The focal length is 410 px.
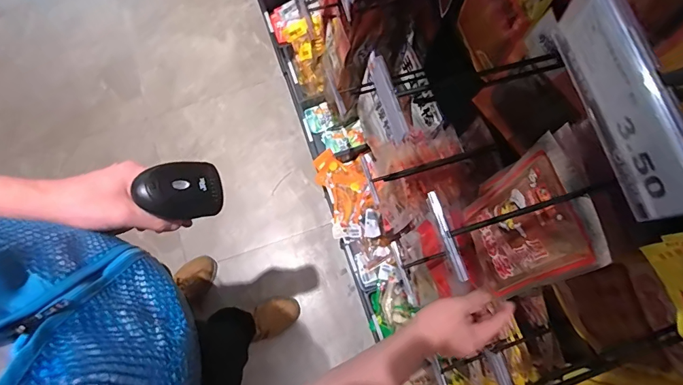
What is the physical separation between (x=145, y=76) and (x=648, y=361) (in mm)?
1738

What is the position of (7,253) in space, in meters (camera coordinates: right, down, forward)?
(-0.233, 0.043, 0.284)

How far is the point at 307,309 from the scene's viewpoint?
139.8 centimetres

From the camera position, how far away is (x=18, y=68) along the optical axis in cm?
164.7

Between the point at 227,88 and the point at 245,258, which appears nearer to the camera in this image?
the point at 245,258

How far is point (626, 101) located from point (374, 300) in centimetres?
108.7

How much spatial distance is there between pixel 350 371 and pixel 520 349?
1.471 ft

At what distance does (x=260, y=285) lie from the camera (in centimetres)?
139.4

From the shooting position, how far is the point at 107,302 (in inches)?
12.55

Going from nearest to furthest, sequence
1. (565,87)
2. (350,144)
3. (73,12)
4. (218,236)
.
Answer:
(565,87) → (350,144) → (218,236) → (73,12)

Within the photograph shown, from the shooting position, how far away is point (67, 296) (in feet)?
0.946

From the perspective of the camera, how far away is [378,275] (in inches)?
47.46

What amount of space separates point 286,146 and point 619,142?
1410 mm

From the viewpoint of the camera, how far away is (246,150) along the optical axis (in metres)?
1.534

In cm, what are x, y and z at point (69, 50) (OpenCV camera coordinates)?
(-109.6, -56.8, 164.1)

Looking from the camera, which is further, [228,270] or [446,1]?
[228,270]

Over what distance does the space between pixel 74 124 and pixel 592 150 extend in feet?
5.534

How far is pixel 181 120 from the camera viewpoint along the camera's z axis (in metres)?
1.546

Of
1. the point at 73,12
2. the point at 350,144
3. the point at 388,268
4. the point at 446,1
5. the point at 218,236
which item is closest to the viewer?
the point at 446,1

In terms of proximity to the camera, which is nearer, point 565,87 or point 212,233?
point 565,87

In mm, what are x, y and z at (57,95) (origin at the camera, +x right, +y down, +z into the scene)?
(-1103, -375, 1585)

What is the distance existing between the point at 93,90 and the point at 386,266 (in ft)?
4.341

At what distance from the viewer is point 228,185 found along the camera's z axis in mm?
1481
